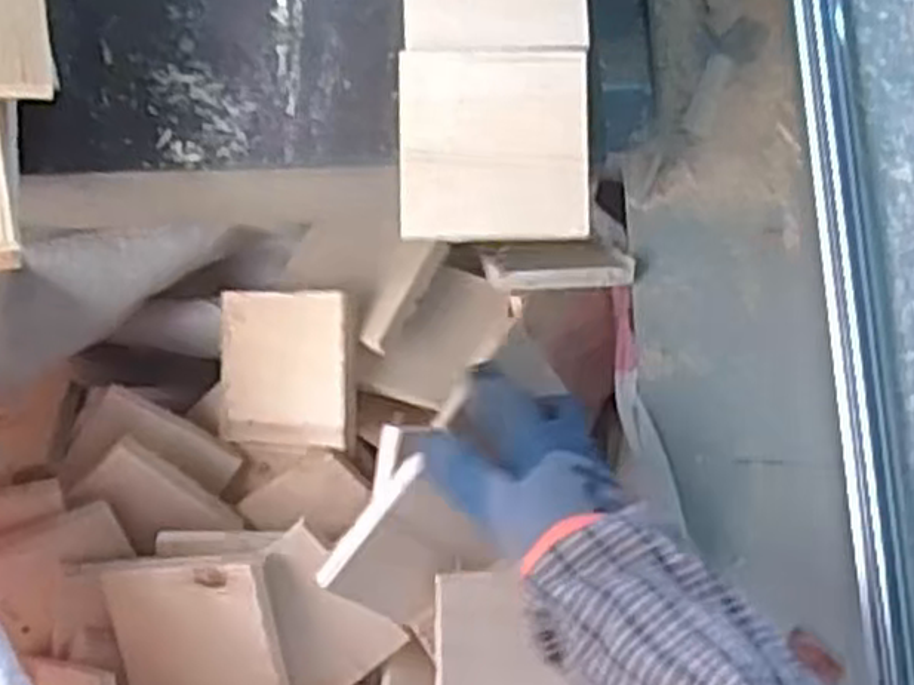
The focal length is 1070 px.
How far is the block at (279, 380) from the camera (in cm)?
63.3
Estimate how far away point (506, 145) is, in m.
0.515
